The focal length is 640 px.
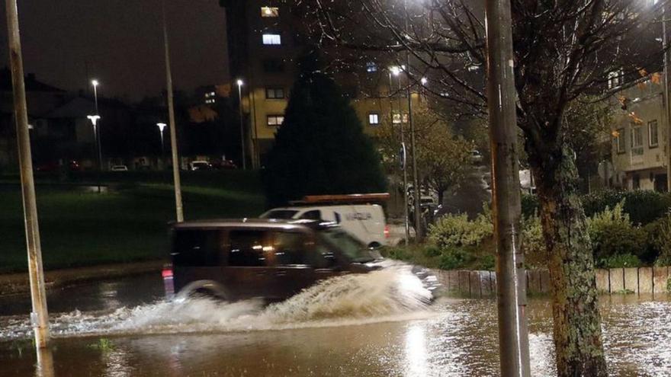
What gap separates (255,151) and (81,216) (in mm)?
33854

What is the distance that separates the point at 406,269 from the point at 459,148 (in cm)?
2888

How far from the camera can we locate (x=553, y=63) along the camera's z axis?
6.39m

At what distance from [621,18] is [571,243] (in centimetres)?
243

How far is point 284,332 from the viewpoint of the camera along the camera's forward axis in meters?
10.4

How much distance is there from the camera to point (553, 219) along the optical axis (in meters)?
6.03

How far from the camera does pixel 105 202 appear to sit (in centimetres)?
4047

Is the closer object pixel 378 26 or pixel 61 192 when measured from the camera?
pixel 378 26

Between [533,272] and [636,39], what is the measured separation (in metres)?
5.91

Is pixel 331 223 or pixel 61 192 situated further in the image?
pixel 61 192

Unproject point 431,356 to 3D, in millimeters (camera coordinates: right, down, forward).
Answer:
(1265, 2199, 8375)

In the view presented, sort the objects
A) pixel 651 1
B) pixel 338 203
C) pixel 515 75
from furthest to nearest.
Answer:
pixel 338 203
pixel 651 1
pixel 515 75

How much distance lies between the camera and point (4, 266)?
23.4m

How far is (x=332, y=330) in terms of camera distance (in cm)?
1043

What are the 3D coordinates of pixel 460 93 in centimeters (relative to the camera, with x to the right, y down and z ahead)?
(173, -131, 881)

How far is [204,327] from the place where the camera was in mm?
11312

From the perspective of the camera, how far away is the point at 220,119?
76125 mm

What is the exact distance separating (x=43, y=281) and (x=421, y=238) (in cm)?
1463

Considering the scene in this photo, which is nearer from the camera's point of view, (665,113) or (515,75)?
(515,75)

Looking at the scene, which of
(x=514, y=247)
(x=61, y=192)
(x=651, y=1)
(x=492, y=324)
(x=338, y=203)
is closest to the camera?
(x=514, y=247)

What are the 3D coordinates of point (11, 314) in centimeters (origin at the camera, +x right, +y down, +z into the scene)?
(-793, 308, 1566)

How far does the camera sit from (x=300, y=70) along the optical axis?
35.6m

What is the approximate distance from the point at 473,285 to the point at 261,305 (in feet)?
15.2
